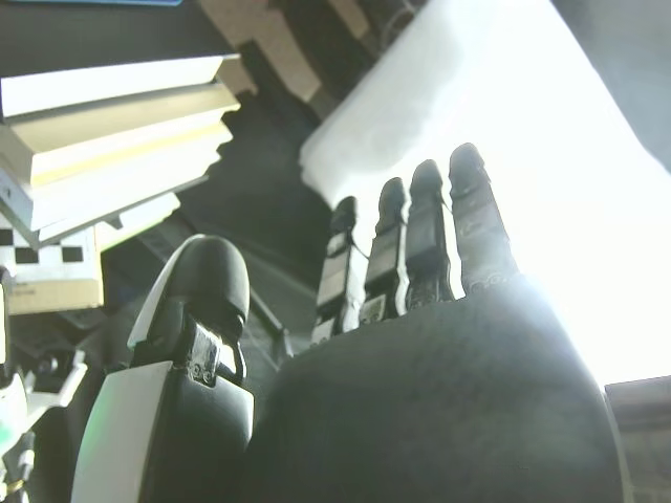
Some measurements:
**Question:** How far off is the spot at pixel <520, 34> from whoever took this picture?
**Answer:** Around 505 mm

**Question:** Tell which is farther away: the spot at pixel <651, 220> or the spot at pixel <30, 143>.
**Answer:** The spot at pixel <651, 220>

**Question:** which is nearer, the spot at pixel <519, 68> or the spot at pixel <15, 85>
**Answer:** The spot at pixel <15, 85>

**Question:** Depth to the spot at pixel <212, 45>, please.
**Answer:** Around 261 mm

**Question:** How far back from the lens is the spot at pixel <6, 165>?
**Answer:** Around 203 mm

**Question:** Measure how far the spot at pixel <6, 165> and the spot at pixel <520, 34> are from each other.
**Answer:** Around 614 mm

